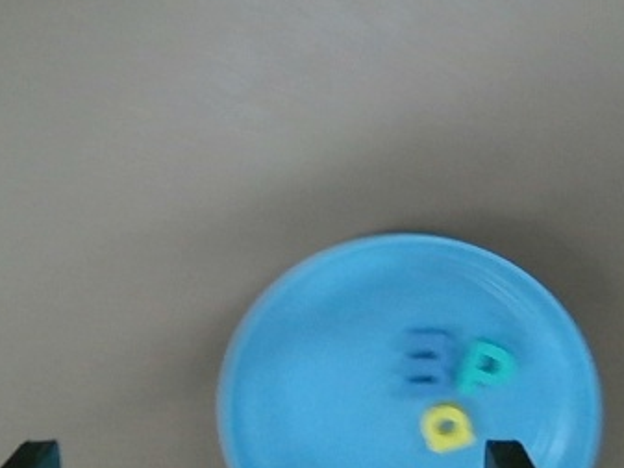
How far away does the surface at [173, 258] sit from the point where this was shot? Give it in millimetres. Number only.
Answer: 399
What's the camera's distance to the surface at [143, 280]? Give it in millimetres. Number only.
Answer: 403
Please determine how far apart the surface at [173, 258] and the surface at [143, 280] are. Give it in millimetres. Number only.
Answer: 21
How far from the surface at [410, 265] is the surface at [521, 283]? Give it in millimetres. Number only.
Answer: 57
